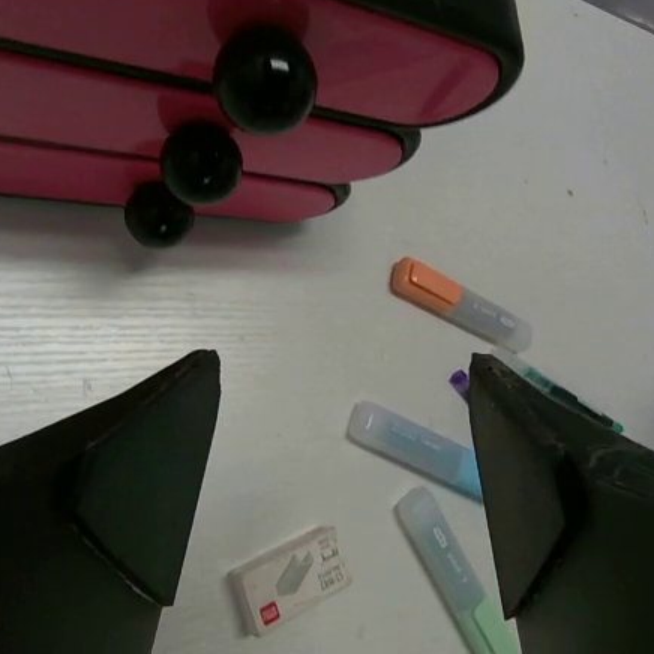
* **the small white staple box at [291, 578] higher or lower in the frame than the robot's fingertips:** lower
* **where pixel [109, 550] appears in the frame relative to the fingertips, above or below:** below
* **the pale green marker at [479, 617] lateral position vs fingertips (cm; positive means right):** +7.6
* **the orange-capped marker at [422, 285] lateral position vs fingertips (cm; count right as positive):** +4.2
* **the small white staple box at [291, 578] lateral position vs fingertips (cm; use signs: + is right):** -2.9
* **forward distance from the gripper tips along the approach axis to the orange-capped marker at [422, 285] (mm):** 159
